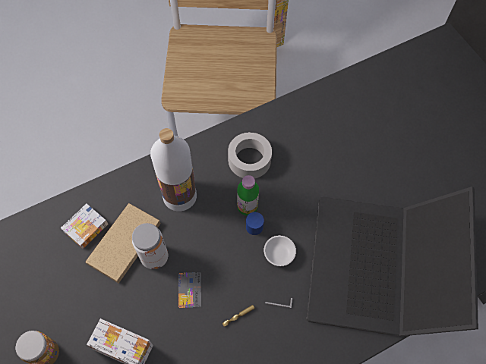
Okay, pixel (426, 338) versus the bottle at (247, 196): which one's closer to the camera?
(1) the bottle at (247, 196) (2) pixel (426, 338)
(1) the bottle at (247, 196)
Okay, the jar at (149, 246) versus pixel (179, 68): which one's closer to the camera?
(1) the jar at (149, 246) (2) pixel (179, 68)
(1) the jar at (149, 246)
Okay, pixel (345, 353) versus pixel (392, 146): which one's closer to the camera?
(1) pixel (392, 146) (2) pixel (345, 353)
(2) pixel (345, 353)
